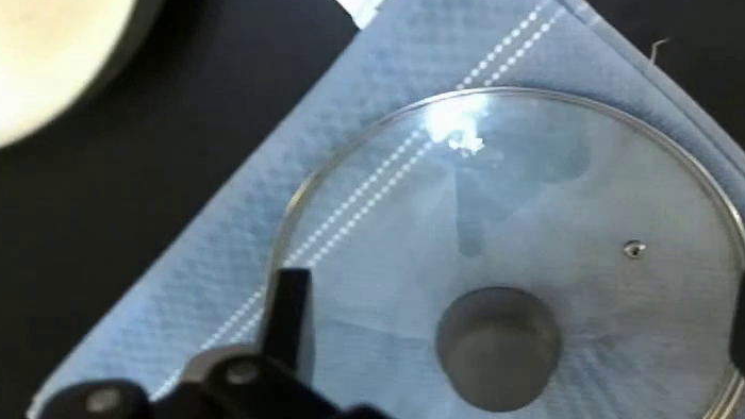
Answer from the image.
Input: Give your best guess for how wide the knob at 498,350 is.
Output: 68 millimeters
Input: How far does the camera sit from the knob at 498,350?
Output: 404 millimeters
